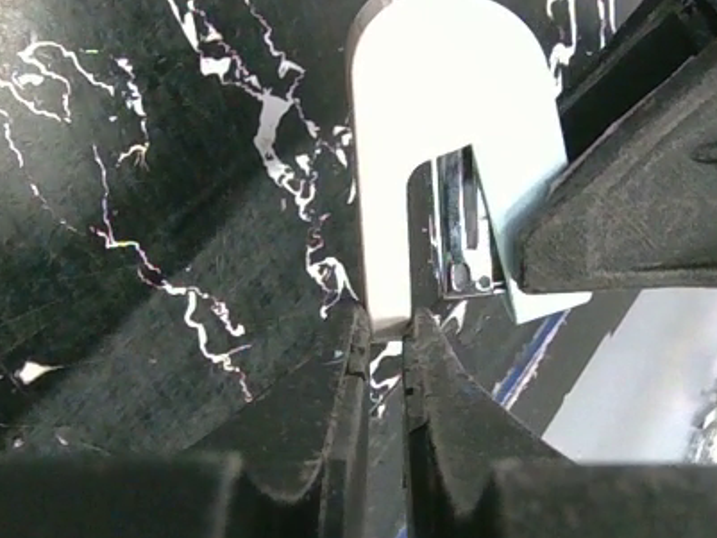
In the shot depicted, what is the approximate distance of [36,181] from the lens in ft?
0.46

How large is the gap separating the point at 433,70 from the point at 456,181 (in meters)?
0.02

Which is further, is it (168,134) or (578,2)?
(578,2)

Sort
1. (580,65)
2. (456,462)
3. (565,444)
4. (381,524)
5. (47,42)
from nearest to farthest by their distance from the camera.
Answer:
(456,462), (47,42), (381,524), (580,65), (565,444)

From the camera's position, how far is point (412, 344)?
118mm

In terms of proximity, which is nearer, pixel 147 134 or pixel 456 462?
pixel 456 462

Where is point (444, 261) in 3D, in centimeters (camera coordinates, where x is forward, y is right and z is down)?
(13.9, 1.6, -0.1)

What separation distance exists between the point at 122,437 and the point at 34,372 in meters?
0.03

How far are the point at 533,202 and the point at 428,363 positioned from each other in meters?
0.04

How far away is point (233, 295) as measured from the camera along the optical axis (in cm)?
18.6

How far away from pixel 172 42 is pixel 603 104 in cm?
8.7

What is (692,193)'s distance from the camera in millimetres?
128

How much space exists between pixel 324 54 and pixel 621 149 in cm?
8.7

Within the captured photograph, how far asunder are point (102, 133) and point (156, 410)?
6.5 centimetres

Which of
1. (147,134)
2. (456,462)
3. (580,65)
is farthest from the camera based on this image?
(580,65)

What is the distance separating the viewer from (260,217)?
0.610 feet

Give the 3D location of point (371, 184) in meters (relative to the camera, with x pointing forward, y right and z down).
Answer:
(0.126, 0.002, -0.014)

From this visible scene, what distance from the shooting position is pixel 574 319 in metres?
0.36

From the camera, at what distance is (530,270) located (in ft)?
0.43

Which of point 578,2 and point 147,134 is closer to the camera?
point 147,134

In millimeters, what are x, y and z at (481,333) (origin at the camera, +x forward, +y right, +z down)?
(295, 47, 24)

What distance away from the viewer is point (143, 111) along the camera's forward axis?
15.3cm

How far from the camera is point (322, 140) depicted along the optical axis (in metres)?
0.20
